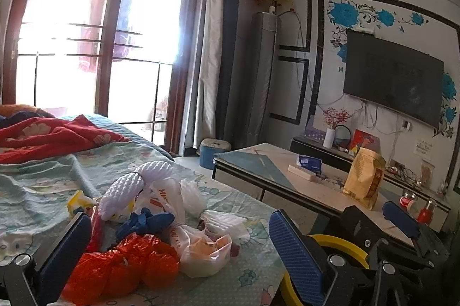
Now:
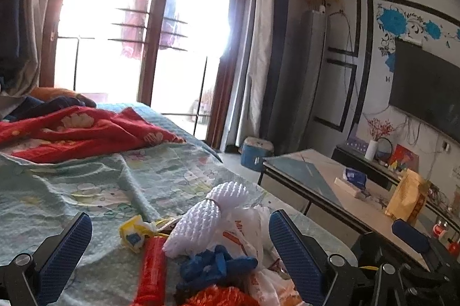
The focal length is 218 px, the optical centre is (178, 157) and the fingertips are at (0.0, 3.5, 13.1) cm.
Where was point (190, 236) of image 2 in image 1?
[113, 195]
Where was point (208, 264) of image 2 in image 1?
[135, 224]
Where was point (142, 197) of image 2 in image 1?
[89, 183]
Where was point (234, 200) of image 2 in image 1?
[157, 173]
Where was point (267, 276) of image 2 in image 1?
[185, 229]
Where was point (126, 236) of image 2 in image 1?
[73, 211]
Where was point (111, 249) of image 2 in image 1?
[60, 221]
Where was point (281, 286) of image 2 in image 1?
[197, 236]
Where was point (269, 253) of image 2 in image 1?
[194, 216]
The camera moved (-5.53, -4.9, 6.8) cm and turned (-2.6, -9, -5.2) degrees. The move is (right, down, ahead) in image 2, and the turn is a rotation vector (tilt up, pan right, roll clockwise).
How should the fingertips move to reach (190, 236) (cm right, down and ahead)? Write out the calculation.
In image 1: (113, 195)
Lens distortion: small
Corrected for the turn = (113, 195) rotated by (2.6, 9, 5.2) degrees = (147, 179)
Parallax in y = 179 − 236 = -57 px
Pixels from centre = 179 − 157 = 22 px
Depth = (focal length × move down − pixels from centre × move ahead) / parallax = (218 × (-4.9) − 22 × 6.8) / (-57) = (-1068.2 − 149.6) / (-57) = -1217.8 / (-57) = 21.4 cm
Right of the camera ≈ 1.3 cm
Down from the camera ≈ 8.2 cm
Offset = (right, down, depth) − fingertips = (1.3, 8.2, 21.4) − (0.0, 3.5, 13.1) = (1.3, 4.7, 8.3) cm
Between the fingers? no
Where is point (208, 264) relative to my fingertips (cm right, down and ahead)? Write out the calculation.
In image 1: (135, 224)
Lens distortion: too large to triangulate
Estimated depth ≈ 22.8 cm
Right of the camera ≈ 3.5 cm
Down from the camera ≈ 12.5 cm
Offset = (right, down, depth) − fingertips = (3.5, 12.5, 22.8) − (0.0, 3.5, 13.1) = (3.5, 9.0, 9.7) cm
Between the fingers? no
